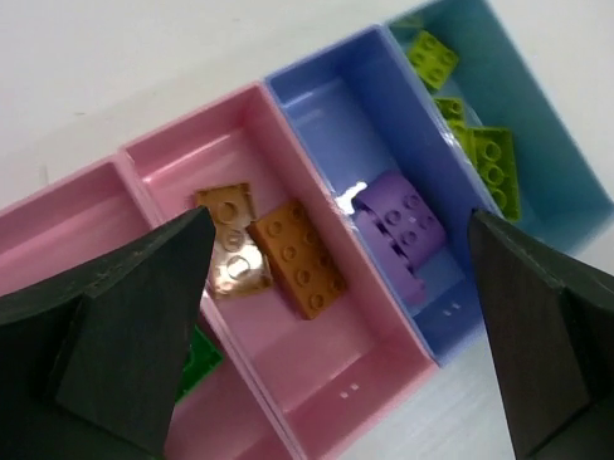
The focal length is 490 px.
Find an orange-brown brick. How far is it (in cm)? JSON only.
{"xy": [284, 234], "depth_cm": 27.9}
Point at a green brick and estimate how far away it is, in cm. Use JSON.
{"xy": [433, 60], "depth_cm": 33.4}
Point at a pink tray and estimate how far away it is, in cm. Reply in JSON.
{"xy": [329, 372], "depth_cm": 28.8}
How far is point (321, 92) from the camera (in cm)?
32.5
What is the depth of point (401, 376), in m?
0.241
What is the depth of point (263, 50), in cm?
32.3
